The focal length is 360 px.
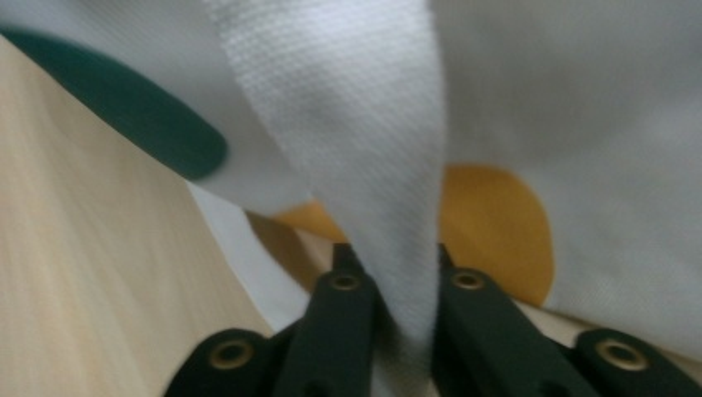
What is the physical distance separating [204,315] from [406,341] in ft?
0.307

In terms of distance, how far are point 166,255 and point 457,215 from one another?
0.116 metres

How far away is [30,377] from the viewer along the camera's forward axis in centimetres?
13.7

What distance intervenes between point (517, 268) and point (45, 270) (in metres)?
0.187

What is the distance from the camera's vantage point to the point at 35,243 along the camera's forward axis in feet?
0.500

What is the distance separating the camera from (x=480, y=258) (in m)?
0.124

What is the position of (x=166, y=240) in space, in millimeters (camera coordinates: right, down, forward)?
(-76, 17, 149)

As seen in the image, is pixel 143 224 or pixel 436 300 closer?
pixel 436 300

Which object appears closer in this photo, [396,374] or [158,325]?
[396,374]

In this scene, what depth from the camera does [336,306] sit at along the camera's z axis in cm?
6.7

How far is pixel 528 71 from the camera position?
0.127 meters

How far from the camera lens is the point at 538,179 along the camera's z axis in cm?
13.7

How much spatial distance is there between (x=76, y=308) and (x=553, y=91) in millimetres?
201

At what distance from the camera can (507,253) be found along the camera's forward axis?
12.5cm

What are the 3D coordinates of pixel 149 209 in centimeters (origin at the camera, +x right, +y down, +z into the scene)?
(-8.6, 0.4, 15.4)

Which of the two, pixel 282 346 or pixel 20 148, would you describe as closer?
pixel 282 346

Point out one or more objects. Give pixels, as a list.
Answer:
- strap [365, 149]

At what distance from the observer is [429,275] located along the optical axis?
75 mm
